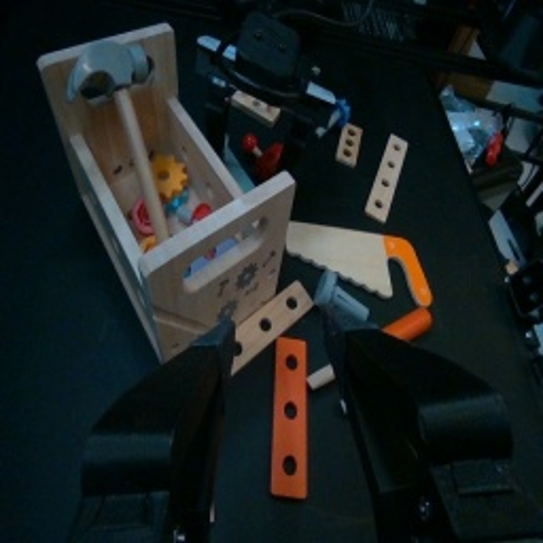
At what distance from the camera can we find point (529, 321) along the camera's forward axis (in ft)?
1.289

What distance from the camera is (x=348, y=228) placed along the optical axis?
41.9 cm

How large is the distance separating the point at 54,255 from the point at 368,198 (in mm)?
375

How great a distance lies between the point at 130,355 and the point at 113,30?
434 millimetres

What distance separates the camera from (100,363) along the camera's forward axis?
29.7 centimetres

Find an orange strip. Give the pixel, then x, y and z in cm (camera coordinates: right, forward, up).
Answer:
(289, 416), at (1.6, 30.4, -9.8)

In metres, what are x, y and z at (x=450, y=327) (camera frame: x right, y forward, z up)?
(0.203, 0.376, -0.046)

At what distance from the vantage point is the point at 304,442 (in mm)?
290

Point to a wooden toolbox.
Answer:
(160, 181)

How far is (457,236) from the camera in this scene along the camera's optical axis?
1.453ft

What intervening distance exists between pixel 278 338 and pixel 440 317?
193 millimetres

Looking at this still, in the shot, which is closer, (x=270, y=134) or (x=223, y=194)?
(x=223, y=194)

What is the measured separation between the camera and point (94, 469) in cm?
6.8

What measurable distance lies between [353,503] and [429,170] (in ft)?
1.240

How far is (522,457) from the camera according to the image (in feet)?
1.056

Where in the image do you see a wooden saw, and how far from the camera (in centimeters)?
(365, 264), 38.9 centimeters

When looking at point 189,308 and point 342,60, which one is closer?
point 189,308

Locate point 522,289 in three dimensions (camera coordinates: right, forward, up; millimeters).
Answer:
(305, 401, -14)

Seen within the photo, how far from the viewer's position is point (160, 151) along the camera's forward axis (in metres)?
0.399

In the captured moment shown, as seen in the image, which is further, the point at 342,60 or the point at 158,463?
the point at 342,60
